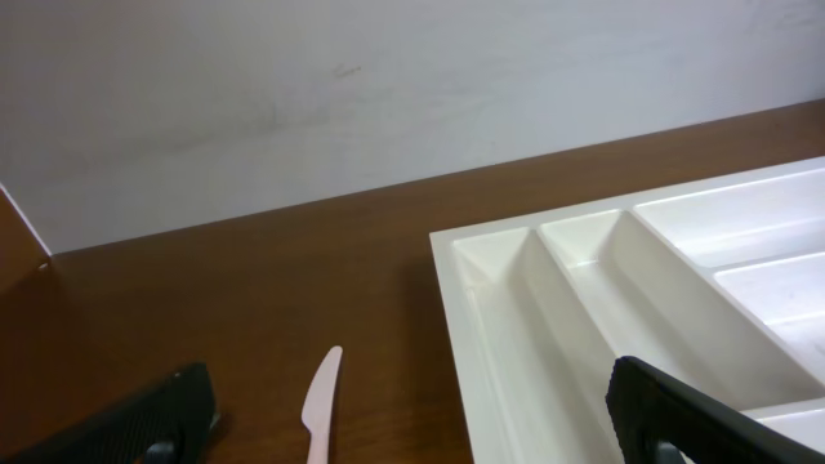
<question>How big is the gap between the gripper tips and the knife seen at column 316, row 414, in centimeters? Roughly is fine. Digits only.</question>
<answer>24</answer>
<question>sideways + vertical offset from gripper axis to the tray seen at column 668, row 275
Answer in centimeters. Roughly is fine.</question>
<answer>right: 19 / down: 9</answer>
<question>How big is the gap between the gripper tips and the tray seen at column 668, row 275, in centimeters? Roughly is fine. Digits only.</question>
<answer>29</answer>
